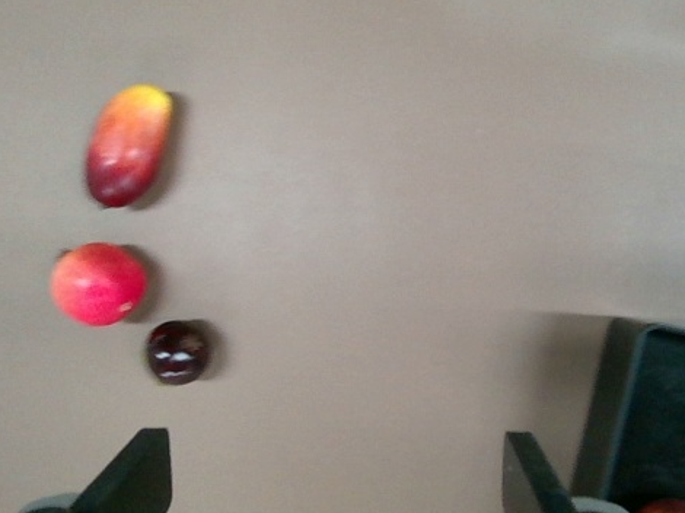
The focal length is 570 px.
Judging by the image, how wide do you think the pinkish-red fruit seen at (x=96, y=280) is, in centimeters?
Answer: Around 7.7 cm across.
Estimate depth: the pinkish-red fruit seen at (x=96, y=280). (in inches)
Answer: I'd say 19.9 in.
